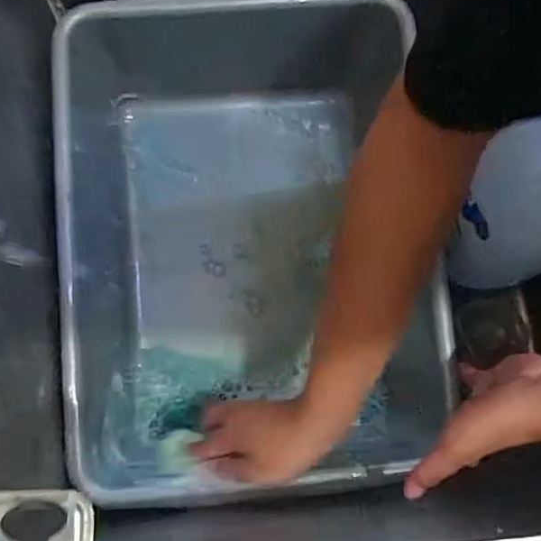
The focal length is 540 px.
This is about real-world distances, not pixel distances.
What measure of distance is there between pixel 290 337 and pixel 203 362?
0.102 m

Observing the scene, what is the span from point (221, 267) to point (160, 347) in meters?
0.113

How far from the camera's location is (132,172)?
0.609 metres

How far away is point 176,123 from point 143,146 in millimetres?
48

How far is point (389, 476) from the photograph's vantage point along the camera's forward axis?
0.448 meters

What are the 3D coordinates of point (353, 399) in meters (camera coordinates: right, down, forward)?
(0.061, 0.096, 0.393)

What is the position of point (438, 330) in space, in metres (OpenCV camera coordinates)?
(0.148, 0.053, 0.474)

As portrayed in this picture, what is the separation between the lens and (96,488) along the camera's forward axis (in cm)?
43.9

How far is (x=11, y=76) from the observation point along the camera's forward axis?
43.6cm

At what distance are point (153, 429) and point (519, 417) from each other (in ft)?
1.205

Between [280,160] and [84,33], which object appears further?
[280,160]

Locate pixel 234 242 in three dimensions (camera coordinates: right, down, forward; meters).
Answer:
(-0.041, -0.031, 0.617)

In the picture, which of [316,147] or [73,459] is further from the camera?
[316,147]

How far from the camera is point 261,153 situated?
0.635 meters

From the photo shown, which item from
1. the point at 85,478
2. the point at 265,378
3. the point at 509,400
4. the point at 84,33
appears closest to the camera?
the point at 509,400

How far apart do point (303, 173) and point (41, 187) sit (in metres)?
0.307

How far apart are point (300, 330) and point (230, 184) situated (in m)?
0.188

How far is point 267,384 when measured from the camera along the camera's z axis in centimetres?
58.8

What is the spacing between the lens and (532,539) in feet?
0.990

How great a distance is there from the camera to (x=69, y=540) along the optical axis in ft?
0.657

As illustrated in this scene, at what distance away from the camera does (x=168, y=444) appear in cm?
48.9

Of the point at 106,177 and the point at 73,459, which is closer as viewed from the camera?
the point at 73,459

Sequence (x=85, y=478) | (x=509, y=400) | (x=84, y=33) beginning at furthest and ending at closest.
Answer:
1. (x=84, y=33)
2. (x=85, y=478)
3. (x=509, y=400)
